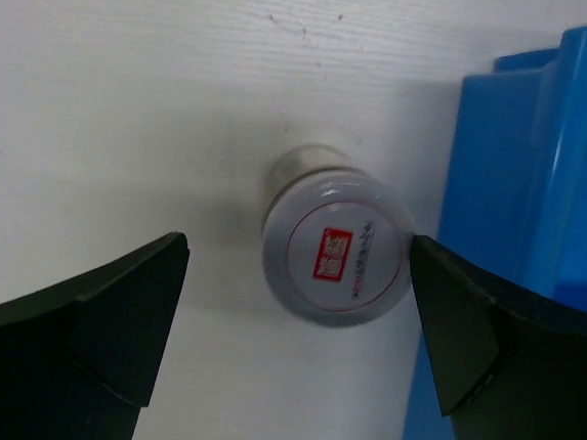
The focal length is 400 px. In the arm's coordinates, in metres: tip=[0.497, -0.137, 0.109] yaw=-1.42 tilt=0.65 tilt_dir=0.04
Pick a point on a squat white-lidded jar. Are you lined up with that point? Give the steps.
Squat white-lidded jar: at (337, 232)
Where the gripper would land if lowered vertically: (296, 243)
Gap right in the image ≈ 0.015 m
Gap up in the image ≈ 0.005 m
Image right, in the arm's axes = (cos(yaw), sin(yaw)) = (cos(-1.42), sin(-1.42)) = (0.150, -0.989)
Image up, in the arm's axes = (-sin(yaw), cos(yaw)) = (0.989, 0.150)
Move = gap right * image right + gap up * image up = 0.015 * (0.150, -0.989) + 0.005 * (0.989, 0.150) = (0.007, -0.014) m
Goal = tip + move = (0.497, -0.137) + (0.007, -0.014) = (0.504, -0.151) m
Distance to move = sqrt(0.007^2 + (-0.014)^2) = 0.016 m
Lined up (within 0.02 m)? 0.016 < 0.02, so yes
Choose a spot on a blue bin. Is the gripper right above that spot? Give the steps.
Blue bin: at (545, 200)
Where the gripper would land if lowered vertically: (296, 243)
Gap right in the image ≈ 0.083 m
Gap up in the image ≈ 0.020 m
Image right, in the arm's axes = (cos(yaw), sin(yaw)) = (cos(-1.42), sin(-1.42)) = (0.150, -0.989)
Image up, in the arm's axes = (-sin(yaw), cos(yaw)) = (0.989, 0.150)
Move = gap right * image right + gap up * image up = 0.083 * (0.150, -0.989) + 0.020 * (0.989, 0.150) = (0.032, -0.079) m
Goal = tip + move = (0.497, -0.137) + (0.032, -0.079) = (0.529, -0.216) m
Distance to move = sqrt(0.032^2 + (-0.079)^2) = 0.085 m
Lined up (within 0.02 m)? 0.085 >= 0.02, so no
